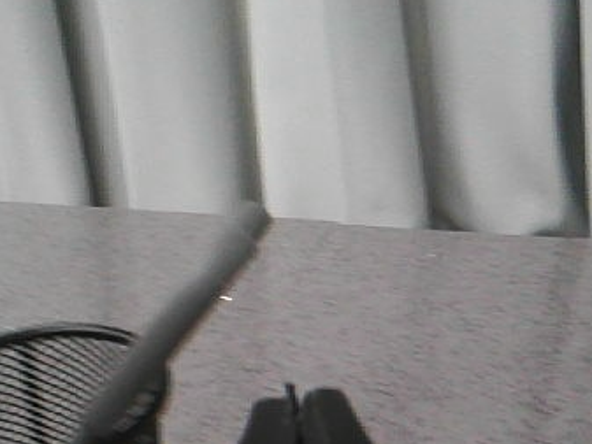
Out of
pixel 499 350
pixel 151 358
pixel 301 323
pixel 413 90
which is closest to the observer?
pixel 151 358

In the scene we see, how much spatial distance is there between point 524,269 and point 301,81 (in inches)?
8.35

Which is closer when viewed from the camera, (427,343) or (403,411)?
(403,411)

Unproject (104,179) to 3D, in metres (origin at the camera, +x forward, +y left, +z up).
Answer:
(0.741, 0.164, 0.036)

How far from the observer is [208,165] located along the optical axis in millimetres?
691

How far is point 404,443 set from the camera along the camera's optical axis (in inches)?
15.70

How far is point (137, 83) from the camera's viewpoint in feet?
2.21

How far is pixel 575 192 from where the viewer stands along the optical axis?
0.65 metres

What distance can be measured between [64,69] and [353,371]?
15.24 inches

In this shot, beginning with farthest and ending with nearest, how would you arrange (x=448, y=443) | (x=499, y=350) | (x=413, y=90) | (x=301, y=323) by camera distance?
1. (x=413, y=90)
2. (x=301, y=323)
3. (x=499, y=350)
4. (x=448, y=443)

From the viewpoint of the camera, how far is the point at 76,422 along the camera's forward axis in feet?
1.07

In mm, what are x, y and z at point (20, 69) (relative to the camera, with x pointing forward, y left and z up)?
(690, 220, 122)

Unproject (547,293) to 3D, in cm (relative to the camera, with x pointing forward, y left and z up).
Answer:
(52.9, -15.4, -4.4)

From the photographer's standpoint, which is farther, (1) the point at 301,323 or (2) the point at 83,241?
(2) the point at 83,241

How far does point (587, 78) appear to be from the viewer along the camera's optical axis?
60.1cm

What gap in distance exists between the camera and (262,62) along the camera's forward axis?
0.65m

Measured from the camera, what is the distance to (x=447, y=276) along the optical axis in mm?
557

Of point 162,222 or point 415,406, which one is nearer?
point 415,406

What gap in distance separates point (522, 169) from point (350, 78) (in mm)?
151

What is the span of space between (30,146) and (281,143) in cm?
21.6

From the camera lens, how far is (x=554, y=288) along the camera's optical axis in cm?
53.3

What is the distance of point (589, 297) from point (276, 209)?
0.26m

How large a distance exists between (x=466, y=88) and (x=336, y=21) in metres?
0.11
